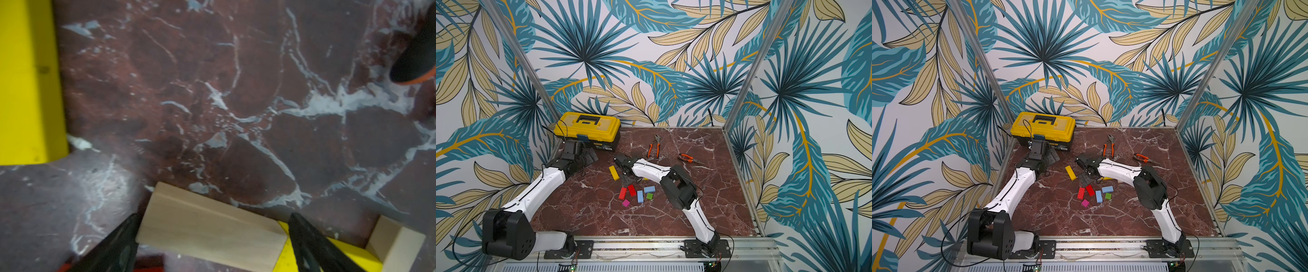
What's the depth to the plain-wood bar near <210, 233> (cm)? No need to be exact. 9 cm.
